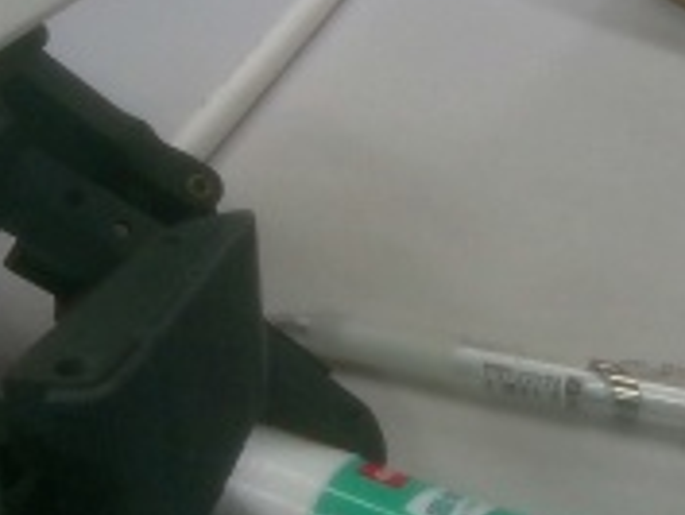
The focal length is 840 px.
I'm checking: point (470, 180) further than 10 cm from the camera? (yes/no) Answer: Yes
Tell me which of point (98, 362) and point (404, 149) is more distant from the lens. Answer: point (404, 149)
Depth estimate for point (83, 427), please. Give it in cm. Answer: 6.7
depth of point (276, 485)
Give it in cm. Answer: 16.8
